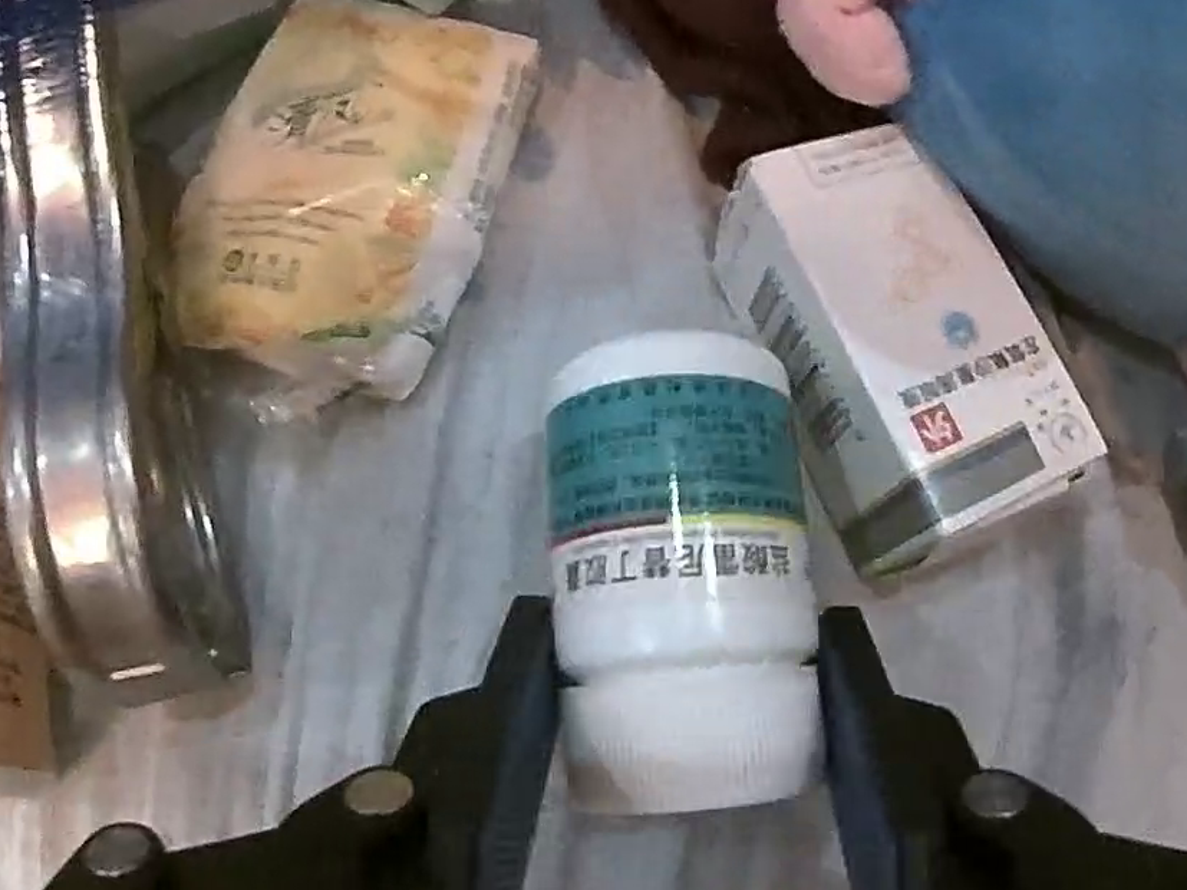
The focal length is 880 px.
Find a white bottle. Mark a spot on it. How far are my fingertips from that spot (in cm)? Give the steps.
Where the fingertips would meet: pixel (676, 629), depth ~ 13.1 cm
White bottle: pixel (683, 600), depth ~ 10.5 cm
Ahead = object depth - fingertip depth = 10.5 - 13.1 = -2.6 cm
Right of the fingertips ~ 0.1 cm
Down from the fingertips ~ -1.1 cm
Total distance = sqrt(ahead**2 + right**2 + down**2) = sqrt((-2.6)**2 + 0.1**2 + (-1.1)**2) = 2.8 cm
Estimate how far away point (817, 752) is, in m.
0.11
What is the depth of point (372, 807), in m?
0.07
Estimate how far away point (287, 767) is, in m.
0.11
